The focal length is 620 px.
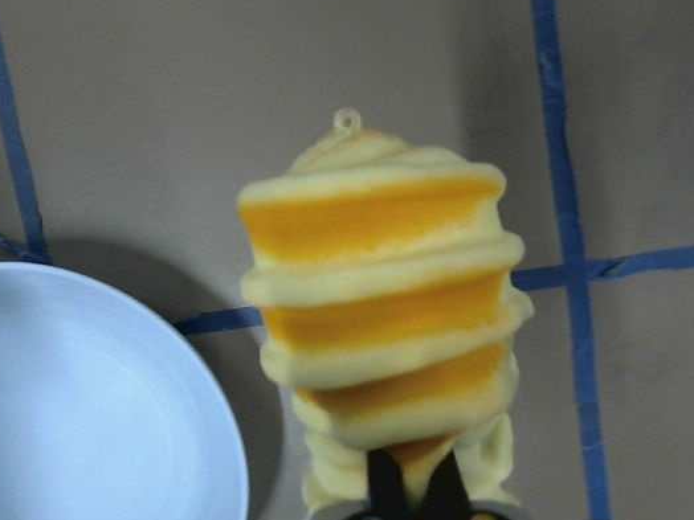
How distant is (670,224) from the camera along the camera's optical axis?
10.54 inches

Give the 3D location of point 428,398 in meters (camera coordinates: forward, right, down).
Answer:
(0.121, 0.016, 0.027)

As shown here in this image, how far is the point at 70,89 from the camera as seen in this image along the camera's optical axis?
280mm

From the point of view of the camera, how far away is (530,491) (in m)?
0.296

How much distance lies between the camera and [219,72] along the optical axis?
0.895 ft

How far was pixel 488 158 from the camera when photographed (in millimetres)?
269

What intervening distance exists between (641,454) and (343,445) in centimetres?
21.9

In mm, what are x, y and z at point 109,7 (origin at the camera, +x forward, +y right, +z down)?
(272, -104, -111)

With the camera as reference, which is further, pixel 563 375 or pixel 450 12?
pixel 563 375

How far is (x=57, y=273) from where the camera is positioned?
10.58 inches

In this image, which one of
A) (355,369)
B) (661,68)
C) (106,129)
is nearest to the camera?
(355,369)

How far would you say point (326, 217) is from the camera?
0.384 feet

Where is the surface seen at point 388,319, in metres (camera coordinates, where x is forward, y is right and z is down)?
(0.118, 0.008, 0.011)

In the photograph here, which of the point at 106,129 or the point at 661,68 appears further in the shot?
the point at 106,129

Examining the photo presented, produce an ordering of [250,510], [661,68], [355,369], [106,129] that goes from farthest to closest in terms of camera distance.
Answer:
1. [250,510]
2. [106,129]
3. [661,68]
4. [355,369]

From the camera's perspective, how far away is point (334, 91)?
0.270m

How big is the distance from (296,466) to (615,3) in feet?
0.838

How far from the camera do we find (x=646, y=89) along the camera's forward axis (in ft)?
0.848

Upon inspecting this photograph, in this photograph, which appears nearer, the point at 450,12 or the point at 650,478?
the point at 450,12

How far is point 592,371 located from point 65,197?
0.257m

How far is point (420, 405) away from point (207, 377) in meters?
0.167

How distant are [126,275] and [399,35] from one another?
166mm

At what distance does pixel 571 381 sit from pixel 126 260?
215 mm
